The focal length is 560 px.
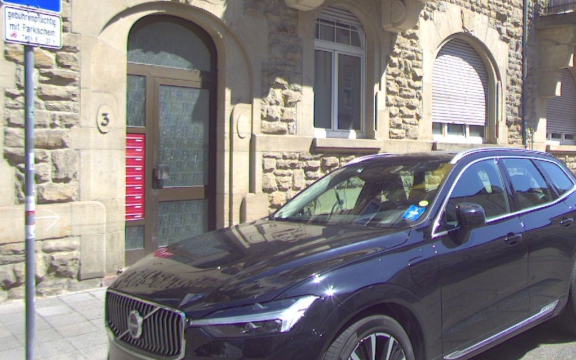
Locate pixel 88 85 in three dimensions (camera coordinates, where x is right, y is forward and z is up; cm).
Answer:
(-214, 625, 98)

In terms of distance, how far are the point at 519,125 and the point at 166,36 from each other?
8.25 metres

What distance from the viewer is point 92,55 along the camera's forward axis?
20.6ft

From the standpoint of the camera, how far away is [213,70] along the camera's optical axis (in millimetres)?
7462

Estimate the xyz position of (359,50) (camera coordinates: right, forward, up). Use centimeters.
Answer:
(118, 906, 205)

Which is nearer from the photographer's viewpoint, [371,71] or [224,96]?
[224,96]

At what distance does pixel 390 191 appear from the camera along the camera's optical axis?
5.14 m

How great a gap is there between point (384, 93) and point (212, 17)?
10.7 ft

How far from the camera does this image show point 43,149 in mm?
5964

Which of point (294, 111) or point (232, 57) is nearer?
point (232, 57)

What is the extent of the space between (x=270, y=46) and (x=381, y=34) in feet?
7.64

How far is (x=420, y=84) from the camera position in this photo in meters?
9.68

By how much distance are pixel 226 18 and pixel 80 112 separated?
220cm

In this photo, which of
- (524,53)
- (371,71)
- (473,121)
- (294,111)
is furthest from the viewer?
(524,53)

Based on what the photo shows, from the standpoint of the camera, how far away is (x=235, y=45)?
740 centimetres

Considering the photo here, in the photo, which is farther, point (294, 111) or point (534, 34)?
point (534, 34)

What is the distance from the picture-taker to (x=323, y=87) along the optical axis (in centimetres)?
898

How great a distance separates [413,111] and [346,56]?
4.93ft

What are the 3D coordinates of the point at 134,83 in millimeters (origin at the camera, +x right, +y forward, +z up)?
(-1810, 6805, 1114)

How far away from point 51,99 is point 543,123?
10.6m

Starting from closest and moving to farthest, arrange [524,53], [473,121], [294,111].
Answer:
1. [294,111]
2. [473,121]
3. [524,53]

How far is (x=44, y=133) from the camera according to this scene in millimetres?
5961

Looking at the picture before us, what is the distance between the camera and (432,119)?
994cm
